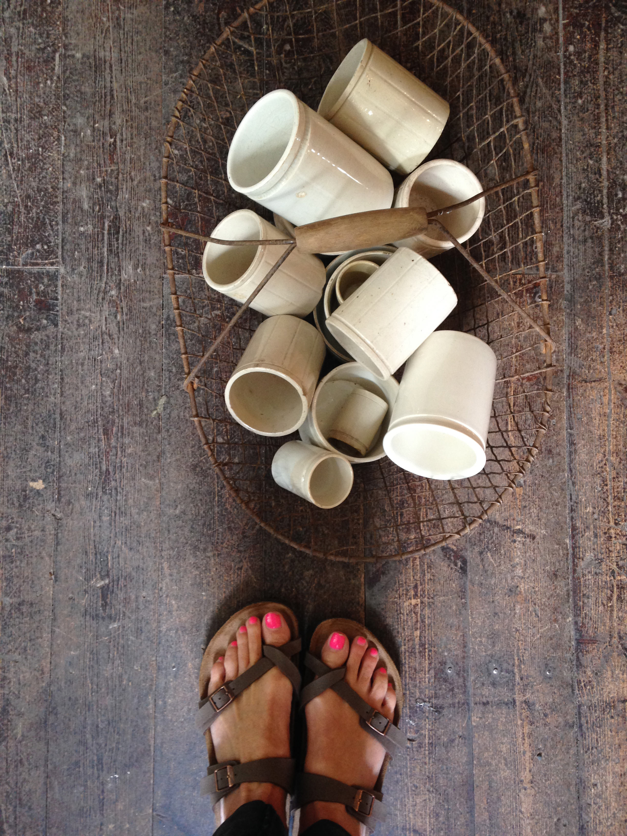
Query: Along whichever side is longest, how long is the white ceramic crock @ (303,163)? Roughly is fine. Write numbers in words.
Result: One hundred thirty-four millimetres
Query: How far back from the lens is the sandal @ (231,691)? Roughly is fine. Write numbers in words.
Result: Six hundred fifty-six millimetres
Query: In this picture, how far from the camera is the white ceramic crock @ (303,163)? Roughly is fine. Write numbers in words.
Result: Four hundred ninety-seven millimetres
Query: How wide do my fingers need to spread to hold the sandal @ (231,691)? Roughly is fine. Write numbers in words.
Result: Ninety-two millimetres
